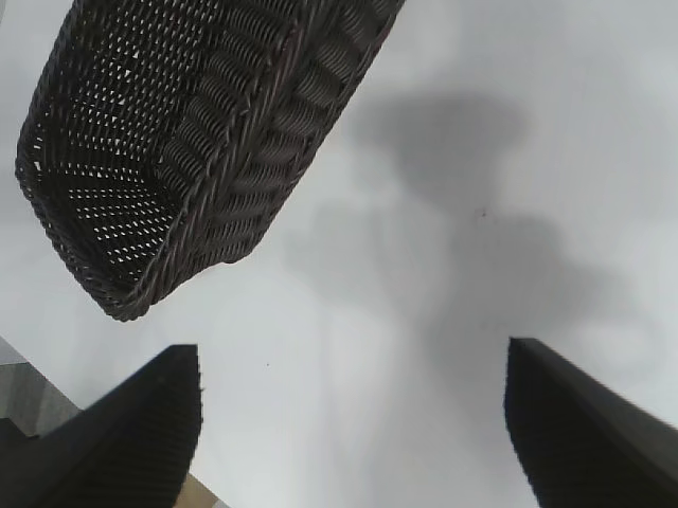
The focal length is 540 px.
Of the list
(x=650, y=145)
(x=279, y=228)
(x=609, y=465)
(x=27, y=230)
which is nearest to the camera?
(x=609, y=465)

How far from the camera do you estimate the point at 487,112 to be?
0.891ft

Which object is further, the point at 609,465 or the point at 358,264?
the point at 358,264

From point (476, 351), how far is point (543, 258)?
56 millimetres

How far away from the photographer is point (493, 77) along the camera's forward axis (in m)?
0.271

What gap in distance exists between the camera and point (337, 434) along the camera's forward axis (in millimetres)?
309

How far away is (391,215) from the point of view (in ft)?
0.973

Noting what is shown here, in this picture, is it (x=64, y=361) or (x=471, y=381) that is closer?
(x=471, y=381)

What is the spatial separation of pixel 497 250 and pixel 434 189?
0.147ft

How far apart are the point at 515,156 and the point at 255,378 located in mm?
201

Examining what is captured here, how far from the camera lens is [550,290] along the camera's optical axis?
25.4 cm

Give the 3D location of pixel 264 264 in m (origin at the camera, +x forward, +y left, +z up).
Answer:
(0.343, 0.049, -0.012)

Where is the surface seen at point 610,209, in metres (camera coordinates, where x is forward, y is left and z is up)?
(0.242, -0.117, 0.015)

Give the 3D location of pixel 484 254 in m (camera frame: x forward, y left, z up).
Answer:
(0.270, -0.070, -0.005)

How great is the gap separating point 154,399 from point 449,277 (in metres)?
0.202

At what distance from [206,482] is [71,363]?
165 mm

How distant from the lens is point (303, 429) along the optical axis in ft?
1.053

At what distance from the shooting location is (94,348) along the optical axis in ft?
1.409

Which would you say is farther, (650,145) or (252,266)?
(252,266)

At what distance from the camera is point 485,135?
272 millimetres

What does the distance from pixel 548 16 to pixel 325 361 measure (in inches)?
8.33

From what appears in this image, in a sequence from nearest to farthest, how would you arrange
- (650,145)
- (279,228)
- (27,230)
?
(650,145) → (279,228) → (27,230)

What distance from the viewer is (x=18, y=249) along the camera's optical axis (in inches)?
19.50
